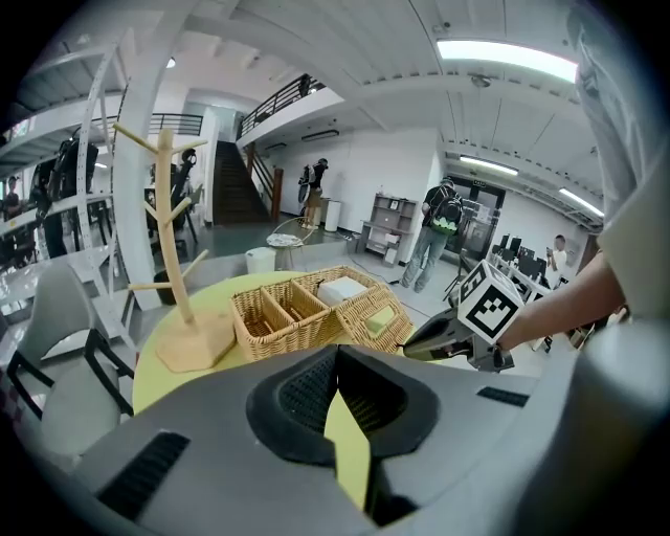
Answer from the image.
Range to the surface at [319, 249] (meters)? Approximately 2.62 m.
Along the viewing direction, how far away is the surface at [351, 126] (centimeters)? Approximately 294 cm.
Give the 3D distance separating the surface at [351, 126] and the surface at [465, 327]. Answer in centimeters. Approximately 434 cm.
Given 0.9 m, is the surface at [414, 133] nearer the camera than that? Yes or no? No.
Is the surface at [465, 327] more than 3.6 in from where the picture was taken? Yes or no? Yes.
